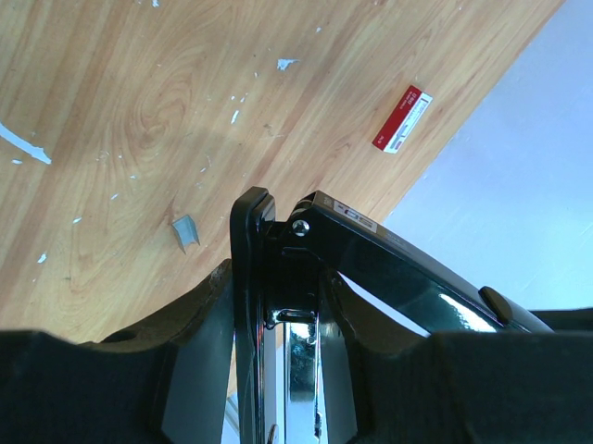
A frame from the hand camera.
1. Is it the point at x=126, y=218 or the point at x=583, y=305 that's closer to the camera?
The point at x=126, y=218
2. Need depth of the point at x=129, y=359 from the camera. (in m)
~0.047 metres
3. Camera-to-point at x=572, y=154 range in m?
~0.520 metres
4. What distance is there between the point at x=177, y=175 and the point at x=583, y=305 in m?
~0.589 metres
